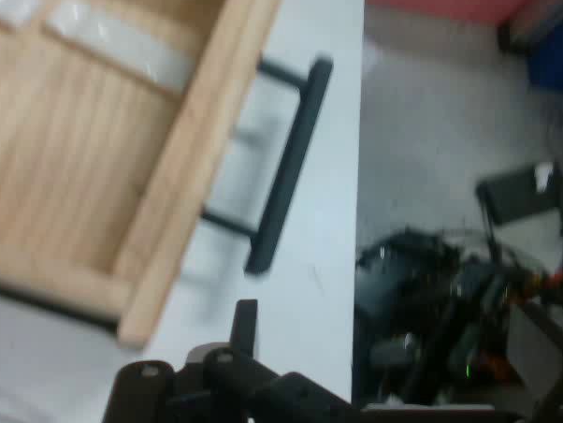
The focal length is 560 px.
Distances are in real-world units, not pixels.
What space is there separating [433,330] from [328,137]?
37.7cm

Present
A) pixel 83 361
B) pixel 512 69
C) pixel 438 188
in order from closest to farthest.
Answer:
pixel 83 361 → pixel 438 188 → pixel 512 69

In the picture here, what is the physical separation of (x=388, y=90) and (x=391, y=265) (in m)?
0.409

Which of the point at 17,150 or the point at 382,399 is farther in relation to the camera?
the point at 382,399

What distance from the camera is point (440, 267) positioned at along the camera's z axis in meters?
0.830

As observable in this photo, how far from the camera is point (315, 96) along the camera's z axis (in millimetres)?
439

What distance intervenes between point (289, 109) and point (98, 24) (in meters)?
0.159

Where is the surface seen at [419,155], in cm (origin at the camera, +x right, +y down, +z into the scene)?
(26.0, -10.5, 106.8)

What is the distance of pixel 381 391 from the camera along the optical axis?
767 mm

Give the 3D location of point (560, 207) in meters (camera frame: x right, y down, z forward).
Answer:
(0.529, -0.008, 1.079)

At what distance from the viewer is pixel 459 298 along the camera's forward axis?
0.711 m

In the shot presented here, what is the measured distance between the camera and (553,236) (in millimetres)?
1064

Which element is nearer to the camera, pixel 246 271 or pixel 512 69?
pixel 246 271

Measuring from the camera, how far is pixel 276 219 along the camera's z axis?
1.289ft

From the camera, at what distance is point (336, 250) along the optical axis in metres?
0.437

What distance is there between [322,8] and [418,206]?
575 mm

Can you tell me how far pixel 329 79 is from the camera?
17.74 inches

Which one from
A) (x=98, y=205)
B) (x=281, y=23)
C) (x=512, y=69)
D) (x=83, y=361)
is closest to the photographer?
(x=83, y=361)

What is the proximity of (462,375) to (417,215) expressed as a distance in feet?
1.276

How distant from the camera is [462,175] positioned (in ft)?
3.523

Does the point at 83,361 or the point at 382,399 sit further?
the point at 382,399

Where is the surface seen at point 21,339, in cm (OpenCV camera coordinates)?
(-16.2, 8.0, 35.7)

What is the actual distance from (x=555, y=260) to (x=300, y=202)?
0.781m
